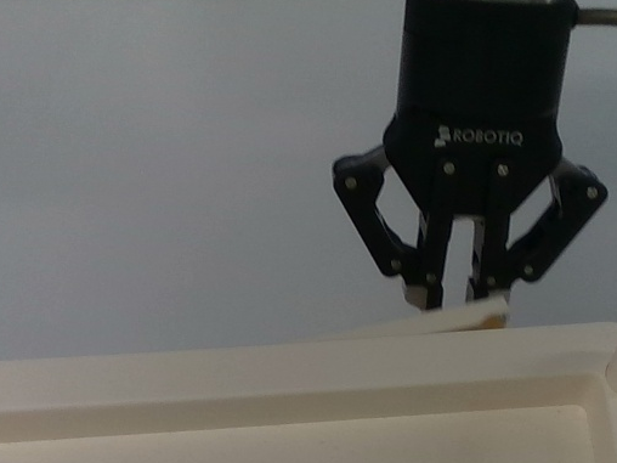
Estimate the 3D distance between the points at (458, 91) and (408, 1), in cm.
4.7
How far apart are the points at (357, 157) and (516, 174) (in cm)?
7.5
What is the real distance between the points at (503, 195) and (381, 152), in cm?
6.0
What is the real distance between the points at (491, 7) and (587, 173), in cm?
9.1
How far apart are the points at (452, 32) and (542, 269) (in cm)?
12.8
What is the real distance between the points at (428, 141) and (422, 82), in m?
0.032
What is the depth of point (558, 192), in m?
0.519
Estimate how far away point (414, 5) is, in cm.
46.6
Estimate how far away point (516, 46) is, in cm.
45.5
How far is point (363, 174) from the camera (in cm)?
51.0
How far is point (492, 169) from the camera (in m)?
0.497
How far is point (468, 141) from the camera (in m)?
0.498
